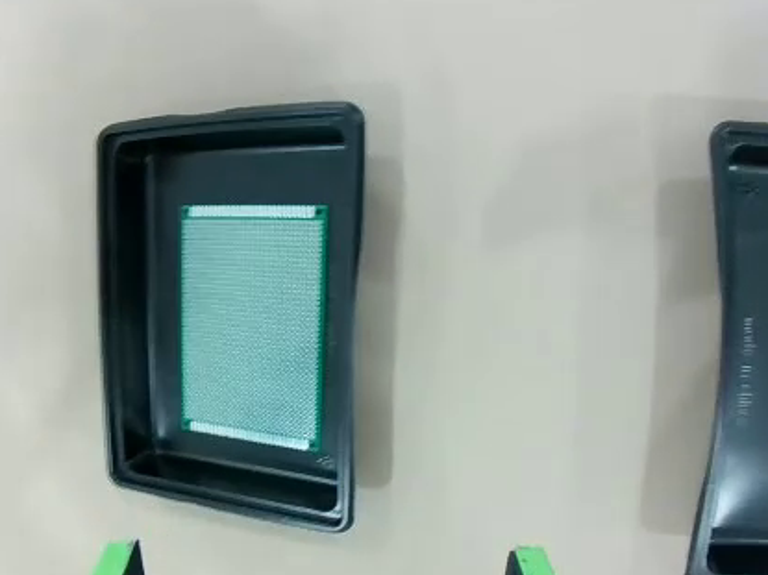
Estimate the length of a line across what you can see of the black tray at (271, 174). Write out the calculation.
Actual size: about 18.8 cm
Edges: (231, 111), (231, 509)
Apparent size = 509 - 111 = 398 px
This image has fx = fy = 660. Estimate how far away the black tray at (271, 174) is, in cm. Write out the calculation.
Distance from the camera = focal length * actual size / apparent size = 660 * 18.8 / 398 = 31.2 cm
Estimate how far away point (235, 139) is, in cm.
29.7
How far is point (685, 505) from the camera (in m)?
0.260
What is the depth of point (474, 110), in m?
0.267
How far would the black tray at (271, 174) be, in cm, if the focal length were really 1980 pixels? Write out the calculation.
Distance from the camera = focal length * actual size / apparent size = 1980 * 18.8 / 398 = 93.5 cm
